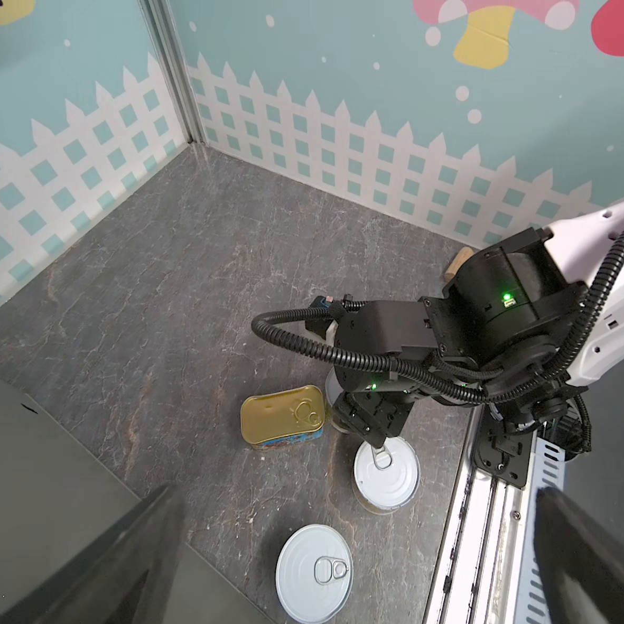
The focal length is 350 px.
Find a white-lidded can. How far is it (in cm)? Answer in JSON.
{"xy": [313, 564], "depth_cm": 34.8}
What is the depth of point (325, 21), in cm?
53.9
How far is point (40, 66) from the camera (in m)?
0.517
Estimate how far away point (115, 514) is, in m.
0.374
